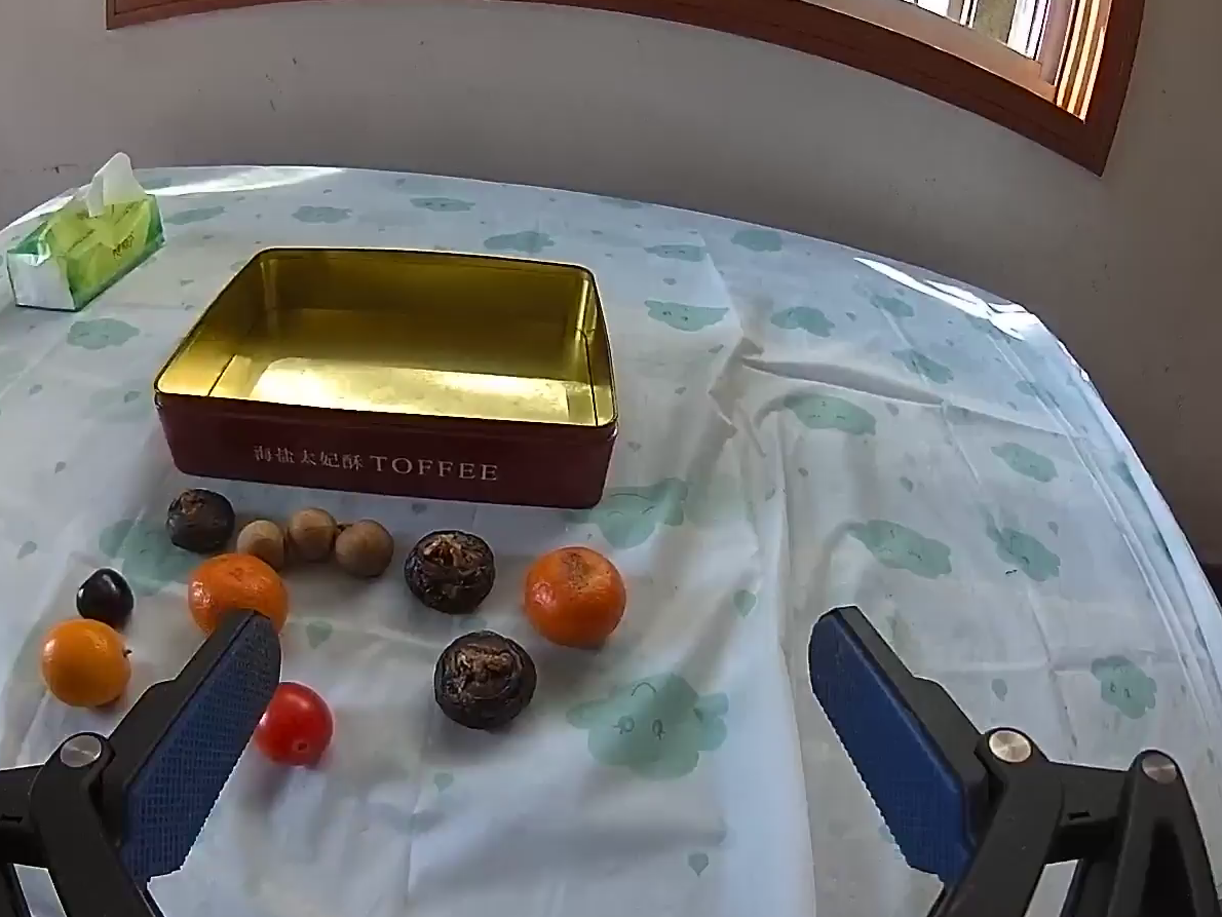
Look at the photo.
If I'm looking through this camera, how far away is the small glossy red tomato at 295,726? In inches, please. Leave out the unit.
7.4
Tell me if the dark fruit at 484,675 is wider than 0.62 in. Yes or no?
yes
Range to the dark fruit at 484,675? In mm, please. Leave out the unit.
213
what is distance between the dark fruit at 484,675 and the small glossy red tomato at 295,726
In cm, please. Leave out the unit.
7.0
